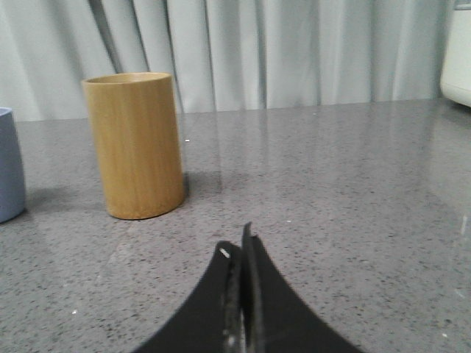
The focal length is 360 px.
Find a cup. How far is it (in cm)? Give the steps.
Pixel: (12, 176)
Opposite edges: (12, 116), (12, 217)
Apparent size = 217 - 116 = 101 px
Real size ≈ 10.1 cm
Depth = focal length × real size / apparent size = 360 × 10.1 / 101 = 36.0 cm
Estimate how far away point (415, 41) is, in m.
0.690
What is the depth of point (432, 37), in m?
0.687
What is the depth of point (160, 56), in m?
0.736
